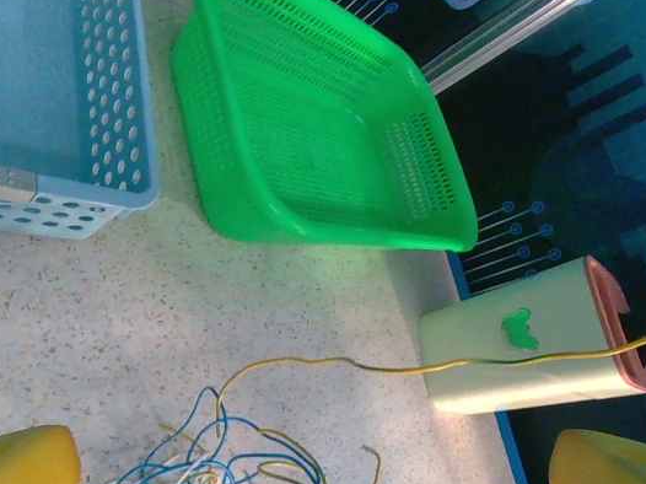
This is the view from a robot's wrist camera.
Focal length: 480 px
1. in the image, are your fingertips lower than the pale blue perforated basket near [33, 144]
Yes
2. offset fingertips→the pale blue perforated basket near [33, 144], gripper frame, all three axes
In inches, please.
Left by 7 inches / up by 0 inches / forward by 10 inches
